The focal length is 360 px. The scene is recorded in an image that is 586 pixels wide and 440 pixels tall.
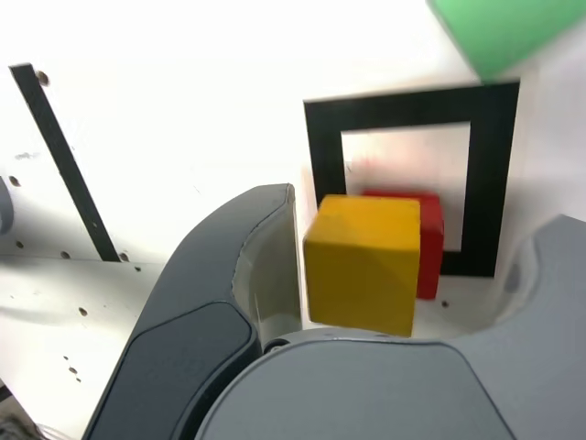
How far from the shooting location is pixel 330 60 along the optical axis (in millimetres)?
170

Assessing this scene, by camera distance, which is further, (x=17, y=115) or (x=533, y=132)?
(x=17, y=115)

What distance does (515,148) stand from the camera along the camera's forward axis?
165 mm

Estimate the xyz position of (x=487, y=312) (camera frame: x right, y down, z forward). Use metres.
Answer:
(0.118, 0.055, 0.212)

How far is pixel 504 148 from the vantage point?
16.7cm

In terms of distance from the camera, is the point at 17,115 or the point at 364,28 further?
the point at 17,115

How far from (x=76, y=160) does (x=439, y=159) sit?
235mm

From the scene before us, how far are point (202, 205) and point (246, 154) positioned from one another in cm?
5.1

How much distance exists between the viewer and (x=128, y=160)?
0.235 metres

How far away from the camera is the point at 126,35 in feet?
0.635

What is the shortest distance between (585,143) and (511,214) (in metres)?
0.043

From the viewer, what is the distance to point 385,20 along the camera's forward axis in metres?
0.156

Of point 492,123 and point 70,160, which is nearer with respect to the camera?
point 492,123

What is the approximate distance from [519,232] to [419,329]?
0.088 metres

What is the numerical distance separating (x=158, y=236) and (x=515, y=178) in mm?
226

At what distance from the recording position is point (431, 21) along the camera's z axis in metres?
0.151

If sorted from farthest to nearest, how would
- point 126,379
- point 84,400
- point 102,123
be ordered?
point 84,400, point 102,123, point 126,379

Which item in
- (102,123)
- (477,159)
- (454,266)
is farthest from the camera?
(102,123)

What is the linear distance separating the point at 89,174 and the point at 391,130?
0.207m

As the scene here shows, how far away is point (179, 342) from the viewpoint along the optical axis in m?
0.068

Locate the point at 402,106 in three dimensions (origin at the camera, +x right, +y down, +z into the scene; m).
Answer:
(0.054, -0.055, 0.171)

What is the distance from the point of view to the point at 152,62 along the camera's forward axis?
19.7 cm

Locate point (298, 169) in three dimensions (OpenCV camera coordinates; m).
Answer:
(0.005, -0.029, 0.202)
